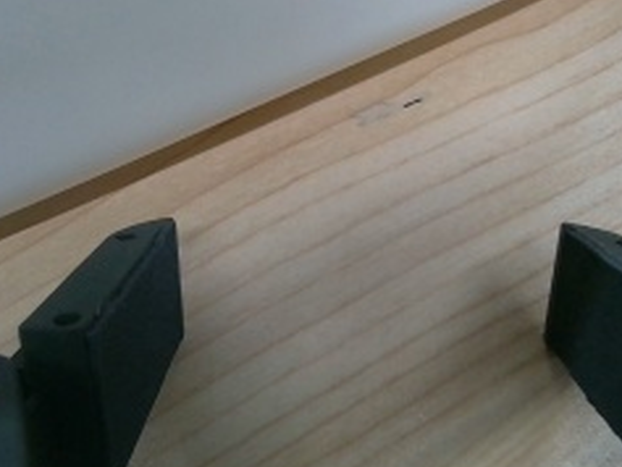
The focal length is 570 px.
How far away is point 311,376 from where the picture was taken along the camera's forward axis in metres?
0.10

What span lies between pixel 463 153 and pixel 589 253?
4.9 centimetres

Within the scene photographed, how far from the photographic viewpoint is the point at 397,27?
121 mm

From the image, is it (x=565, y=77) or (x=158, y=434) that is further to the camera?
(x=565, y=77)

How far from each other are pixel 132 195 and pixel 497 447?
0.279ft

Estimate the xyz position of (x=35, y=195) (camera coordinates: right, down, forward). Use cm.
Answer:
(-5.1, -0.7, 10.6)

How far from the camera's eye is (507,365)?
0.336 feet

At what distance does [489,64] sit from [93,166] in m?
0.09

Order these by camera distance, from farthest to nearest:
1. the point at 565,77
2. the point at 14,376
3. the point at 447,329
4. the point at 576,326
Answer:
the point at 565,77 > the point at 447,329 > the point at 576,326 > the point at 14,376

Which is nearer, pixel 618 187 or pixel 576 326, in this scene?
pixel 576 326

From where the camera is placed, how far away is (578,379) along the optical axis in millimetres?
91

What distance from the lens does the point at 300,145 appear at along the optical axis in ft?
0.41

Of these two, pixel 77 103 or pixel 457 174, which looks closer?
pixel 77 103

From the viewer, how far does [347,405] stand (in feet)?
0.33

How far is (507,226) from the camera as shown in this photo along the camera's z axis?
11.6 cm

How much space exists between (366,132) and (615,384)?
0.07 meters

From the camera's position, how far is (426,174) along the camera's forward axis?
0.12 meters

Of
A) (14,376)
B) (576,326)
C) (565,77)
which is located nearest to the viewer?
(14,376)

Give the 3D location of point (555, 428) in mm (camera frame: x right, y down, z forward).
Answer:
(42, 33, 97)

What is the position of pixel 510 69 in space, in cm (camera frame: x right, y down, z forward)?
(4.8, -4.0, 13.7)

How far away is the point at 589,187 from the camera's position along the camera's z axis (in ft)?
0.40

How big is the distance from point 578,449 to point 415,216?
0.168 ft

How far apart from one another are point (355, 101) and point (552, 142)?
0.04 meters
